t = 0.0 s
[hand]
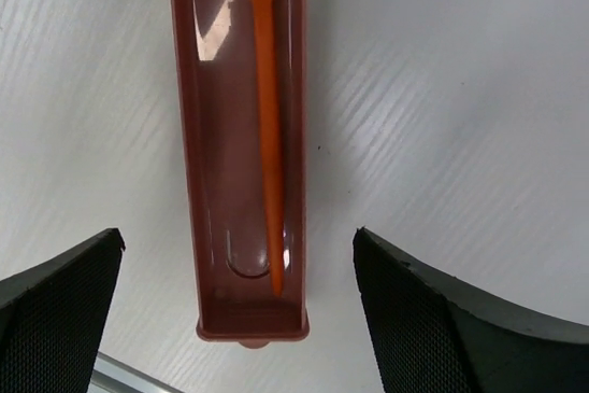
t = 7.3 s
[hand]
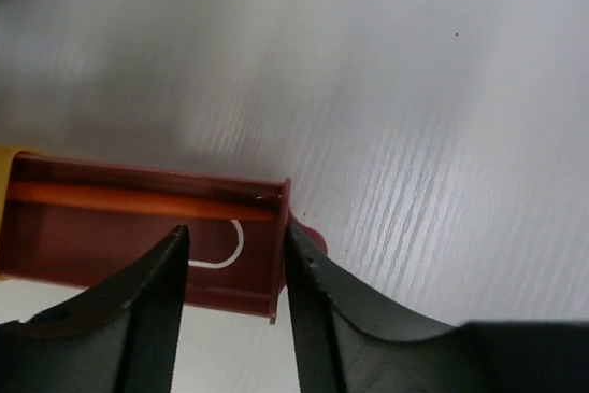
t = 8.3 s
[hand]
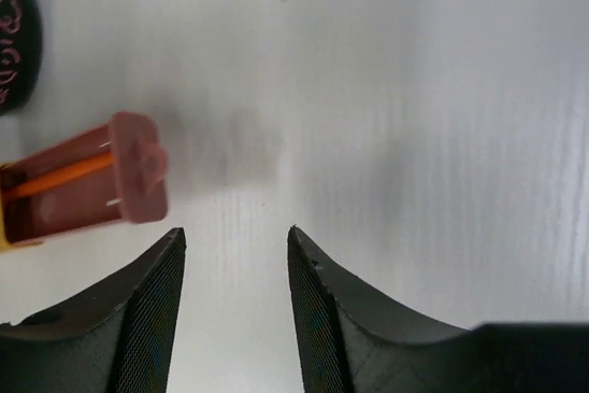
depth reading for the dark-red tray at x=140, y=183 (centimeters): 18.4
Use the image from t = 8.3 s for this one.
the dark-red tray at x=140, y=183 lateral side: left
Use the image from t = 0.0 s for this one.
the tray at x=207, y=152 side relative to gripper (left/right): left
